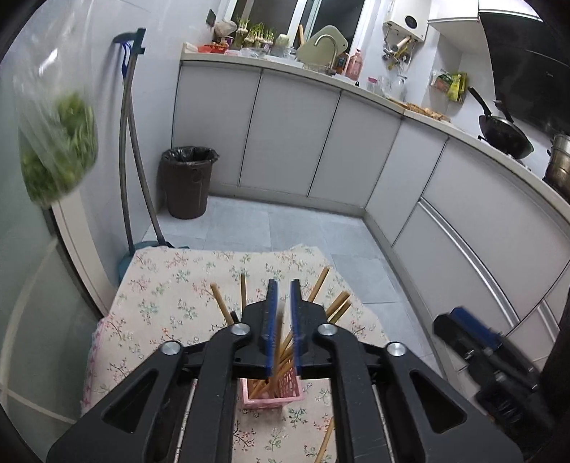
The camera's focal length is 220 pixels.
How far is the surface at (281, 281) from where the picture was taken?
Estimated at 50.1 centimetres.
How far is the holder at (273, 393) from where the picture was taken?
Estimated at 27.6 centimetres.
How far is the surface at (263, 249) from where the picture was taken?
Estimated at 100.1 centimetres.
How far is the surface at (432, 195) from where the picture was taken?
Estimated at 83.1 centimetres.
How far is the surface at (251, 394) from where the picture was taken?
Estimated at 25.1 centimetres.
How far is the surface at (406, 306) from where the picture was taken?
Estimated at 88.9 centimetres.
